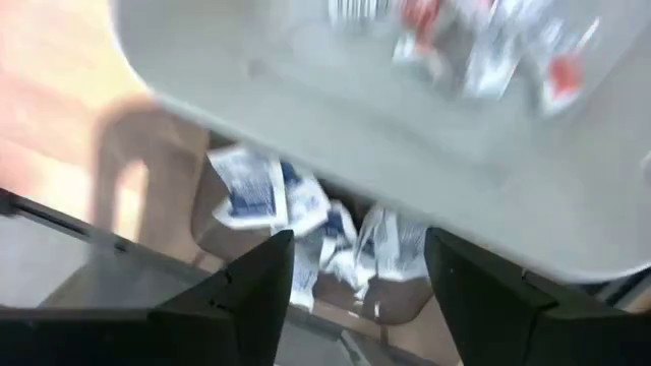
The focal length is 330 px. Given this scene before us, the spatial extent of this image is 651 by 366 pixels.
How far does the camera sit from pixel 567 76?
0.487 feet

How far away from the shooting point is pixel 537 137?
0.172 meters

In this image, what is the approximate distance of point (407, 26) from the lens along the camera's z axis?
0.155 m

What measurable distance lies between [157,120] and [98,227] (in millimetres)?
108

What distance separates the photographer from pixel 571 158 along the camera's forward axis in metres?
0.167

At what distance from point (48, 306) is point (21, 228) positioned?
77mm

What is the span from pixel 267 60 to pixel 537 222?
152mm

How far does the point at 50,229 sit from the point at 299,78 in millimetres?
235

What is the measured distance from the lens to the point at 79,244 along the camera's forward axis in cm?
25.6

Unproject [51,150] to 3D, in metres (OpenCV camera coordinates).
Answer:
(-0.190, -0.023, 0.223)

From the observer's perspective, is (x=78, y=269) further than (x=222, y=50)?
Yes

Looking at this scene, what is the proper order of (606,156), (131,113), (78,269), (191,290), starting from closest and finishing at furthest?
(191,290) < (606,156) < (131,113) < (78,269)

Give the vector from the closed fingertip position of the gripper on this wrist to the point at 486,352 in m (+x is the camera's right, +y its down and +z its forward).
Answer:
(0.025, 0.019, -0.037)

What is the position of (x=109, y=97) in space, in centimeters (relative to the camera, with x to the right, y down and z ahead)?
(-13.4, -5.4, 20.0)

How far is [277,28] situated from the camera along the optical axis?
168mm

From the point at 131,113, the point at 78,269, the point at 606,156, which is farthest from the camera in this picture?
the point at 78,269

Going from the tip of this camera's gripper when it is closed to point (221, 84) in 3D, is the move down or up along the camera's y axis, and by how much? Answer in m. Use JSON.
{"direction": "up", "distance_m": 0.061}

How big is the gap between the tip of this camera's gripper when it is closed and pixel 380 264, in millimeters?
107

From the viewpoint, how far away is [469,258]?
7.9 centimetres

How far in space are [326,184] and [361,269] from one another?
60 mm

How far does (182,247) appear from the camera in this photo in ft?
0.788

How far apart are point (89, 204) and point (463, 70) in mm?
262

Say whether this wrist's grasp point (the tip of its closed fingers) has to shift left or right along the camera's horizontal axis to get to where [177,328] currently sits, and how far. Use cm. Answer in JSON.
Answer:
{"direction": "left", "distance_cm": 2.9}

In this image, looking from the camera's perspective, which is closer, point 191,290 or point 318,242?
point 191,290

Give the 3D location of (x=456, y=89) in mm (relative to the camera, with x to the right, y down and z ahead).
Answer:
(64, -48, 164)

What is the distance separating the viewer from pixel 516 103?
0.166 meters

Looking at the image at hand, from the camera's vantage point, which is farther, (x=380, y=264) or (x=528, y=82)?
(x=380, y=264)
